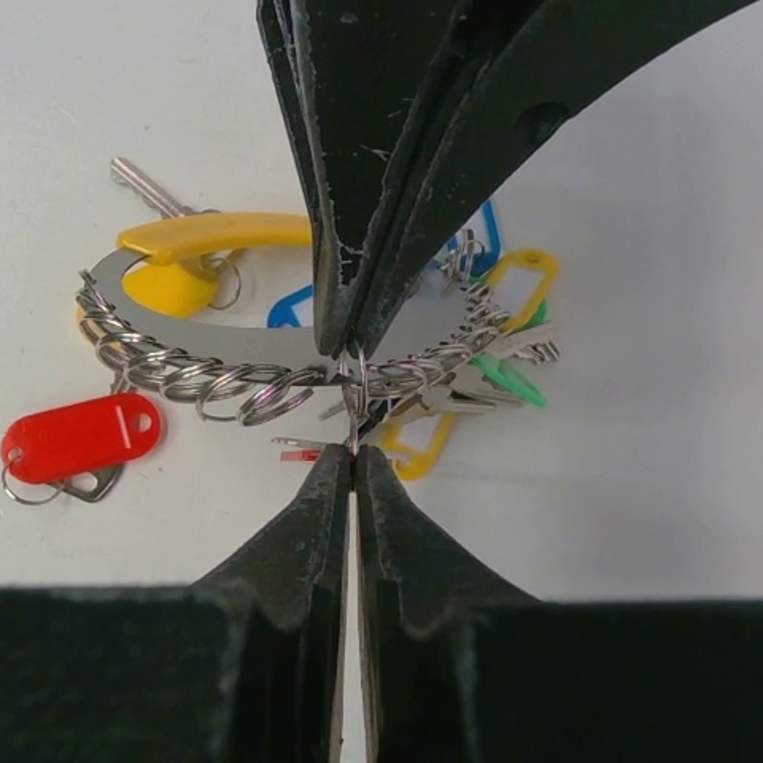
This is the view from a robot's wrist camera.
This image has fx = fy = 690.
Question: With 12 o'clock as straight ahead, which is closer to the direction of the red-tagged key seen at x=89, y=436 for a viewer in front of the camera looking back at it: 9 o'clock or 3 o'clock?
Answer: 3 o'clock

Question: Project the centers of the red-tagged key seen at x=89, y=436 and the yellow tag seen at x=520, y=278 onto the image's horizontal axis. Which end of the resulting interval, left or right, comes from the red-tagged key seen at x=89, y=436?
Answer: left

